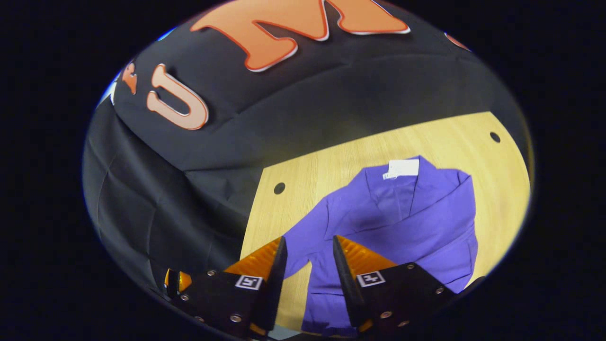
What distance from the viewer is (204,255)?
0.656 m

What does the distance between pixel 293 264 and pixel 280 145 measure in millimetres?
428

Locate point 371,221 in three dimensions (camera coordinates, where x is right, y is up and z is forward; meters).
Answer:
(0.159, -0.123, 0.315)

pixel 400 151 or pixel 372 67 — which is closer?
pixel 372 67

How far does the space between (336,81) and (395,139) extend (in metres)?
0.294

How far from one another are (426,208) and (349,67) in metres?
0.386

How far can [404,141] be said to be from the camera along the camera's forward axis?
1.309 ft

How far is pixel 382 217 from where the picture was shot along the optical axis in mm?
308

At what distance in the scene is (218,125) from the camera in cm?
39.0

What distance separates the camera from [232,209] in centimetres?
82.5

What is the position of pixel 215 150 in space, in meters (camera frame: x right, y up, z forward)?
(-0.336, 0.107, 0.506)

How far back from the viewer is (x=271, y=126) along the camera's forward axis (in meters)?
0.416

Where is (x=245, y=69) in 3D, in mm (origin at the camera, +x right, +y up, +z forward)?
(-121, 249, 226)

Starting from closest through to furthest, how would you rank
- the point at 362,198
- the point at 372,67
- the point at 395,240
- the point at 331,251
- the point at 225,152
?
the point at 372,67
the point at 395,240
the point at 331,251
the point at 362,198
the point at 225,152

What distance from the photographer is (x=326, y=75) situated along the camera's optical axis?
25.1 cm

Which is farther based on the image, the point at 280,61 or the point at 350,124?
the point at 350,124

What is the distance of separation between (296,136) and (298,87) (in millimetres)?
201

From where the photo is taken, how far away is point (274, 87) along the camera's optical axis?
28.4 centimetres

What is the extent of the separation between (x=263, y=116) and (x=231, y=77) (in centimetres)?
15.7

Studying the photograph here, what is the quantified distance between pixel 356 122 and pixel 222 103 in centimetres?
37.8

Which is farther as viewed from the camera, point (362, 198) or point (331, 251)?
point (362, 198)

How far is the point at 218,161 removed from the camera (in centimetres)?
58.3

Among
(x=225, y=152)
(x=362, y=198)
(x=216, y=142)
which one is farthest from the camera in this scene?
(x=225, y=152)
